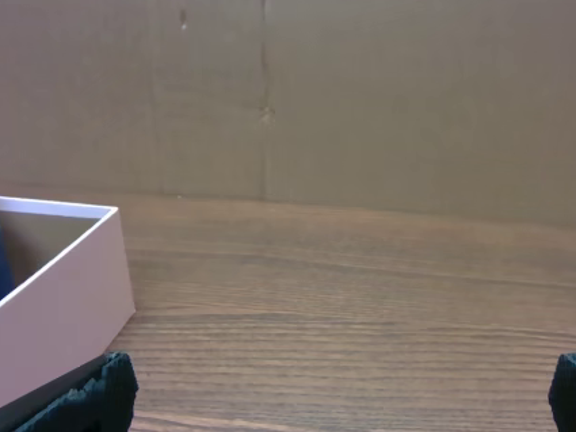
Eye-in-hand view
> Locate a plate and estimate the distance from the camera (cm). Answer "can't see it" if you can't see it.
can't see it
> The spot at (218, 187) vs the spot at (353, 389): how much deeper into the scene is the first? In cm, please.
Approximately 31.8 cm.
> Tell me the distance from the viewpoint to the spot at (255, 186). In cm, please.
Looks like 63.8 cm.
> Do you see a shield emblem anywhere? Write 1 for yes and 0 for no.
0
